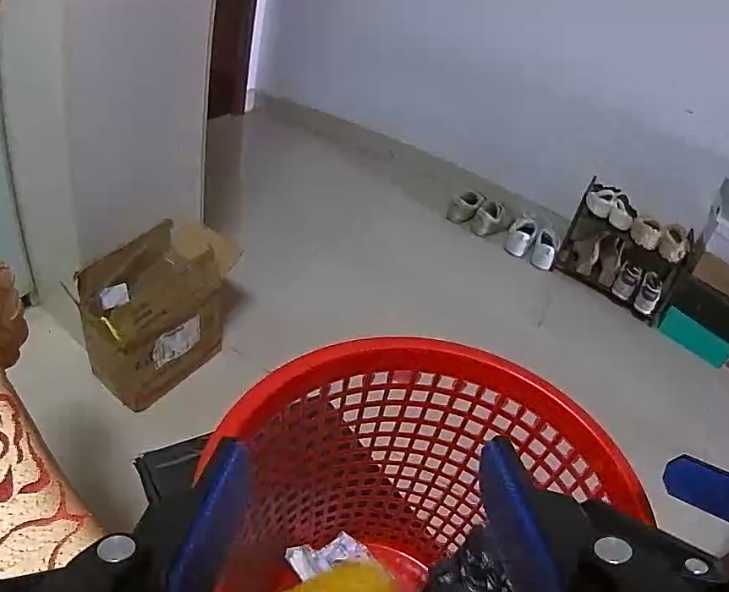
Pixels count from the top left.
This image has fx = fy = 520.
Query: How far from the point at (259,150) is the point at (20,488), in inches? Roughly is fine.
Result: 75 in
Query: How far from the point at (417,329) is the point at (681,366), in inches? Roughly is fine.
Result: 34 in
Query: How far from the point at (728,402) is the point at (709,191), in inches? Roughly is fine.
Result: 27 in
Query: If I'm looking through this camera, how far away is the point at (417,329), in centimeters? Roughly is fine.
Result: 130 cm
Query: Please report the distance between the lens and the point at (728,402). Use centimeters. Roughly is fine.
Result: 130 cm
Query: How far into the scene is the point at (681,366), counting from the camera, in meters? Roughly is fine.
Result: 1.39 m
